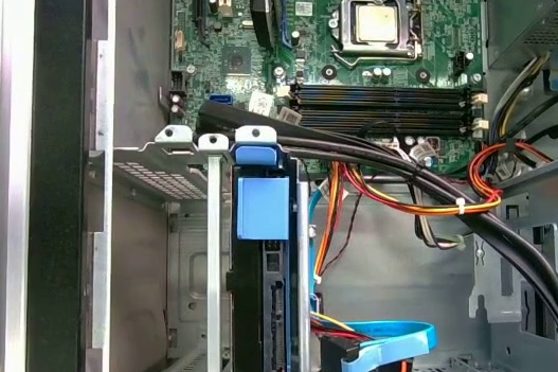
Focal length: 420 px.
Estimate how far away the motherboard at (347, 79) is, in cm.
32.5
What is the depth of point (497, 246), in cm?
24.0
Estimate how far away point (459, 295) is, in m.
0.34
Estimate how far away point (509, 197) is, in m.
0.30
